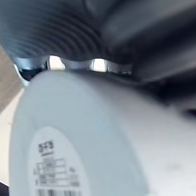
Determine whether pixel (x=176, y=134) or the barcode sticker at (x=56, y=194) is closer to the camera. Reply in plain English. Pixel (x=176, y=134) and the barcode sticker at (x=56, y=194) differ in depth, and the closer of them is pixel (x=176, y=134).
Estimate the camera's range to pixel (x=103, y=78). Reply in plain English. The distance between the lens and pixel (x=103, y=78) is 6.7 centimeters.
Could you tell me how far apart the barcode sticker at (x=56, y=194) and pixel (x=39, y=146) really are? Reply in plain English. The 3D distance between the barcode sticker at (x=56, y=194) and pixel (x=39, y=146) comes to 2.0 centimeters.
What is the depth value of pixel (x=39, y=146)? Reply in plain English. Pixel (x=39, y=146) has a depth from the camera of 8.7 centimeters.
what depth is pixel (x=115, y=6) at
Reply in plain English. Seen from the camera, pixel (x=115, y=6) lies at a depth of 6.0 centimeters.
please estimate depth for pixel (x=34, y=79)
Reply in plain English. The camera sees pixel (x=34, y=79) at a depth of 9.1 centimeters.
